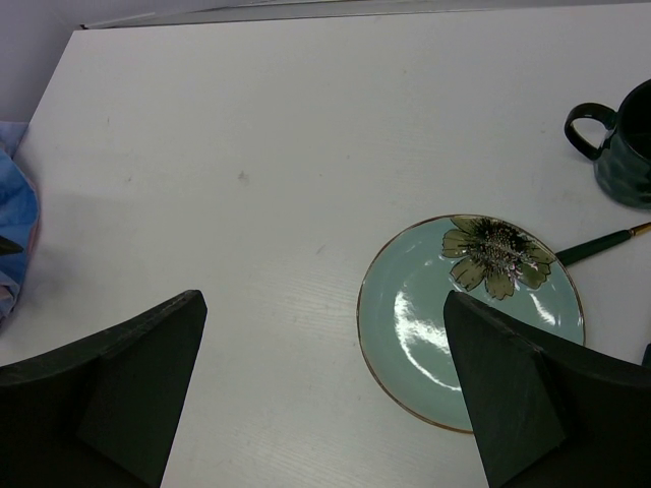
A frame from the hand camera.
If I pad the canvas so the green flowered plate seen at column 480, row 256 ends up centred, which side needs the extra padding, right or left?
right

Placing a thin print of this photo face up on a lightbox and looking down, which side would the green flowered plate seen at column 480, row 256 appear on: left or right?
right

